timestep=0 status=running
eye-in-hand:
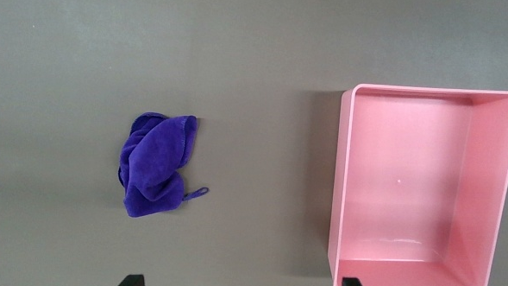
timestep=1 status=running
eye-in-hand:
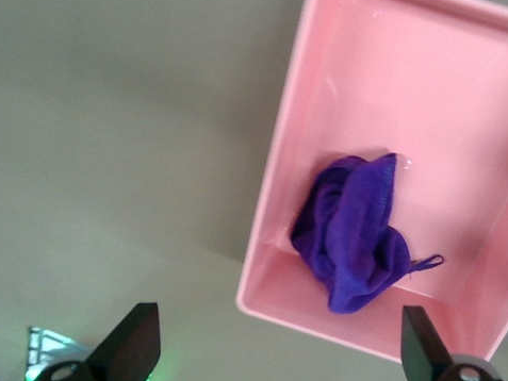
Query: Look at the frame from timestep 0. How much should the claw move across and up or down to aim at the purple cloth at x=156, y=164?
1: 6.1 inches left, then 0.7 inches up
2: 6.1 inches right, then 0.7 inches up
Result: 1
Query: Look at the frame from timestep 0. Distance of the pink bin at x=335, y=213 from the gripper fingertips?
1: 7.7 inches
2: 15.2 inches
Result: 2
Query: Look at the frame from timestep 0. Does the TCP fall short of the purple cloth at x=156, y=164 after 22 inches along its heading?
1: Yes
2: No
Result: 2
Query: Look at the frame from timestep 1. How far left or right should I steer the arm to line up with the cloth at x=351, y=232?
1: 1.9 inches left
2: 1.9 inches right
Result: 2
